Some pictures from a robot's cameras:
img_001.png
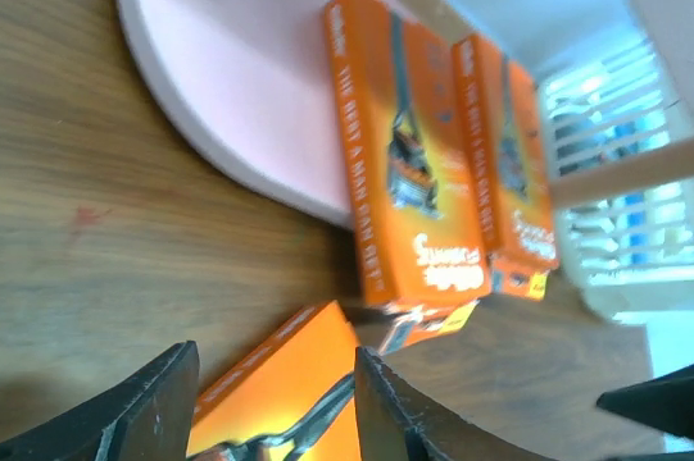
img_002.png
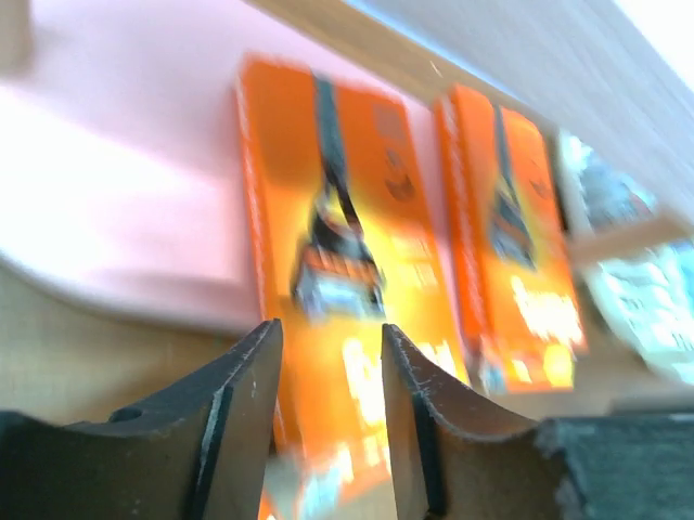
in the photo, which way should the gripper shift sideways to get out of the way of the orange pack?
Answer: Left.
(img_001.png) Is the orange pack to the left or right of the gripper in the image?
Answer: Right.
